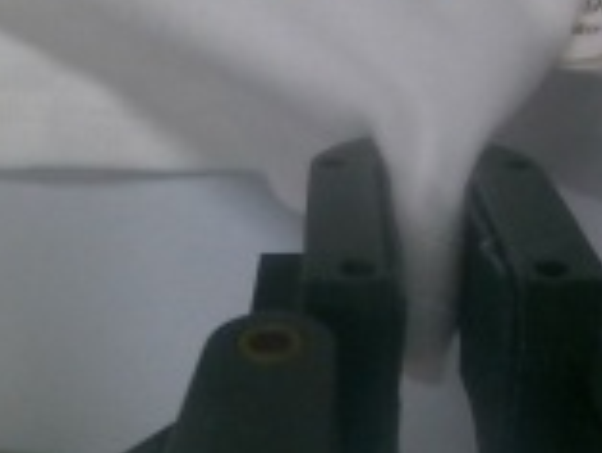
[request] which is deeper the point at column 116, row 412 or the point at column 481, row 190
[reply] the point at column 116, row 412
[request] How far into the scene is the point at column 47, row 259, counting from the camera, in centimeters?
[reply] 16.6 cm
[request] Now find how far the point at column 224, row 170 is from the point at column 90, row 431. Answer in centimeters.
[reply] 5.1 cm
